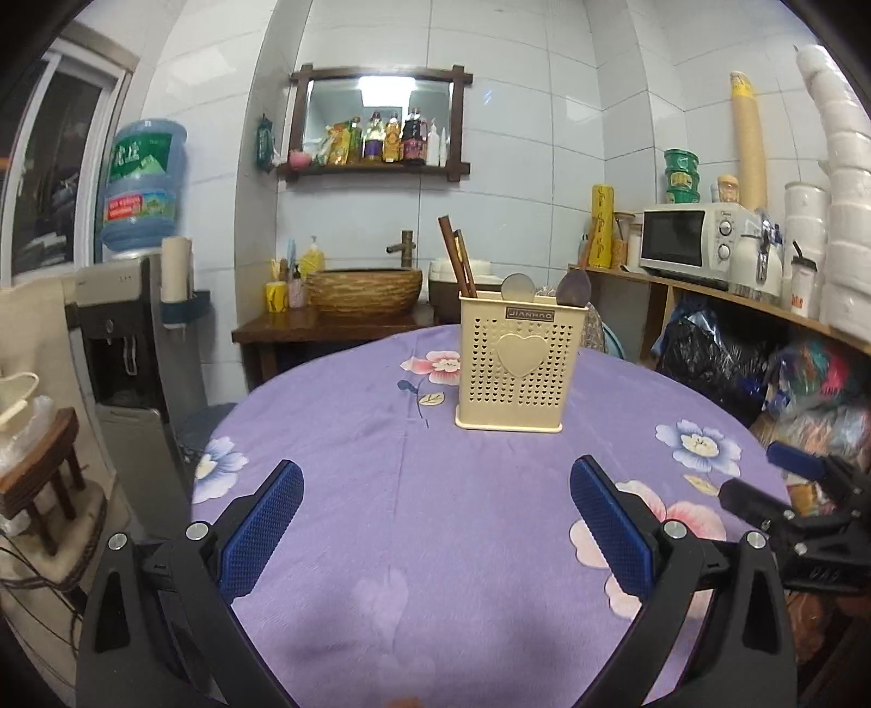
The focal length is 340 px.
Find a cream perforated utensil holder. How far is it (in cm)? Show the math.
Location: (516, 370)
Opposite edges: (460, 358), (574, 366)
Size in the image = √((574 - 460)² + (366 - 358)²) = 114 px
Actual size ≈ 13.0 cm
Depth = focal length × actual size / size in the image = 340 × 13.0 / 114 = 38.8 cm
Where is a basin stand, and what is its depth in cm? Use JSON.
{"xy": [299, 326], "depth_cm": 90.4}
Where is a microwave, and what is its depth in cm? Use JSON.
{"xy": [692, 239], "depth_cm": 77.3}
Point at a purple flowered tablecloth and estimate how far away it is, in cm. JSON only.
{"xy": [436, 517], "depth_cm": 25.4}
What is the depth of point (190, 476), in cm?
74.4
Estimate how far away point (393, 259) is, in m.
1.303
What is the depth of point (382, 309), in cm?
95.8
